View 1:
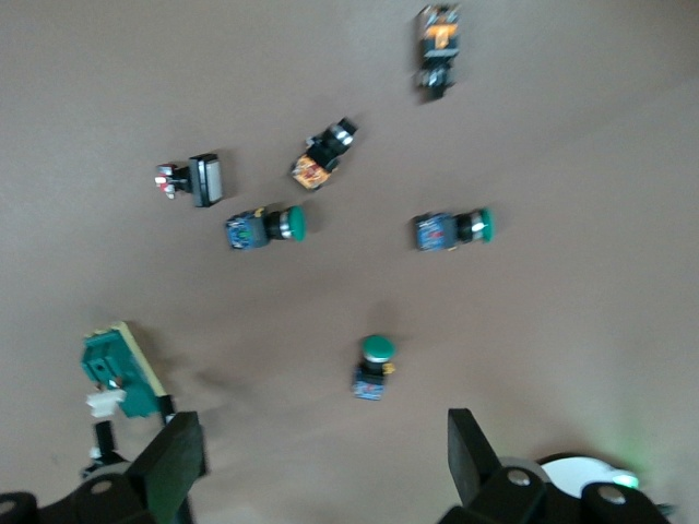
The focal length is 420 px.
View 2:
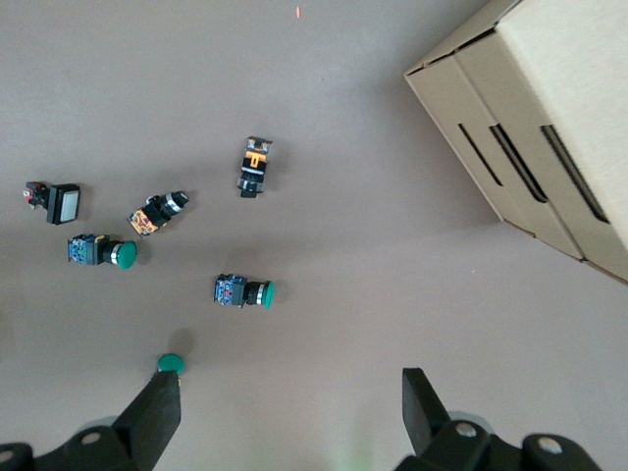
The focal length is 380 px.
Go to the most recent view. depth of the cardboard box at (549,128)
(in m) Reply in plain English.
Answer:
The depth is 0.257 m.
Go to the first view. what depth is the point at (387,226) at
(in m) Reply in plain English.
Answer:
Approximately 0.469 m.
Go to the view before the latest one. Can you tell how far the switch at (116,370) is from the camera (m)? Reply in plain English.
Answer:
Around 0.482 m.
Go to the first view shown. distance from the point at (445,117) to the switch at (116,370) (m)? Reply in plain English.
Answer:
Somewhere around 0.458 m.
